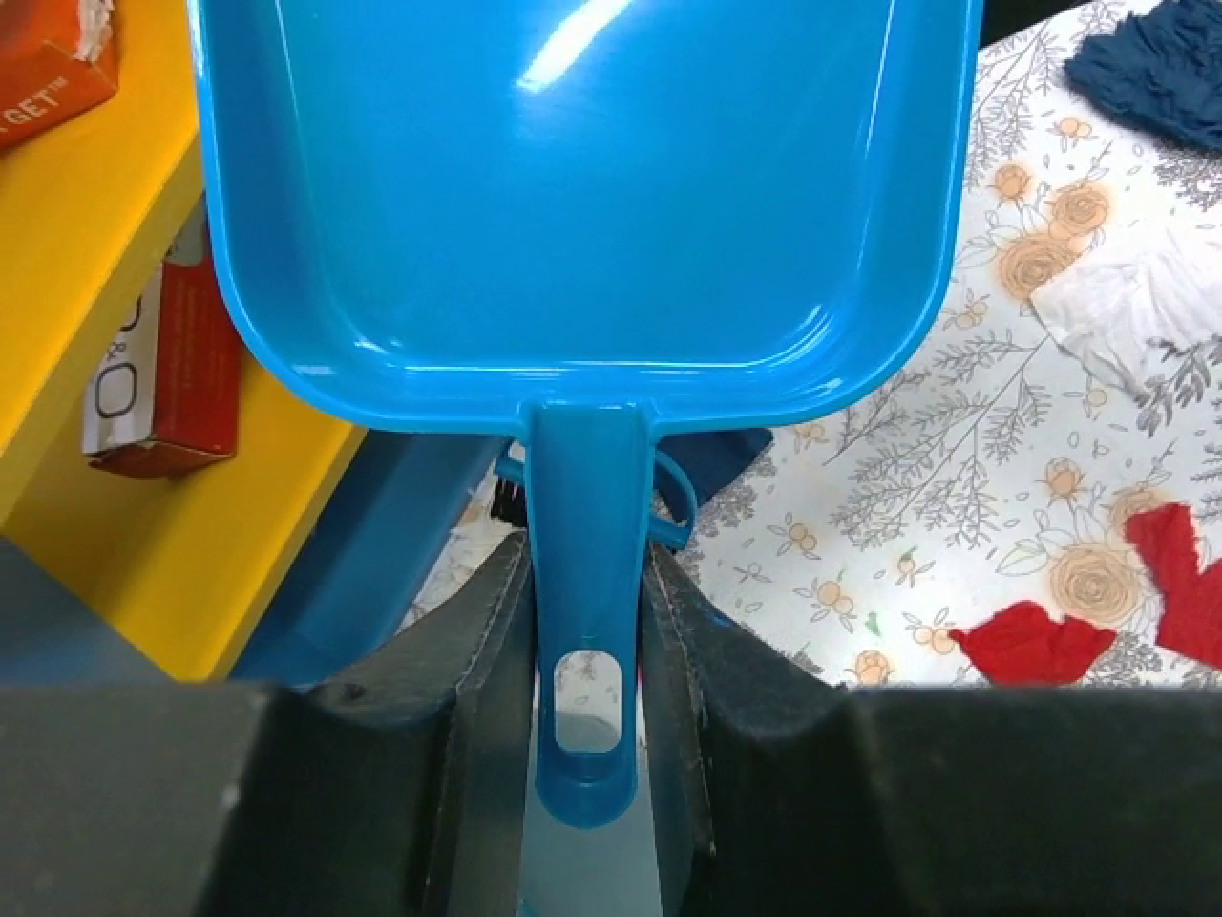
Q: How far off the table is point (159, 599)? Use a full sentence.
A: Point (159, 599) is 135 millimetres above the table.
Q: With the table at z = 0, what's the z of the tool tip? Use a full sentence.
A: The fingertips are 282 millimetres off the table.
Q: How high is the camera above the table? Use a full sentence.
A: The lens's height over the table is 427 millimetres.
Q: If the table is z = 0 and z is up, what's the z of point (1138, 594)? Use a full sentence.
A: Measured up from the table, point (1138, 594) is at 0 millimetres.
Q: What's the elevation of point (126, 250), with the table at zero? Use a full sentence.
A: Point (126, 250) is 267 millimetres above the table.
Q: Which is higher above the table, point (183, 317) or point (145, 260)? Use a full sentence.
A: The one that's higher is point (145, 260).
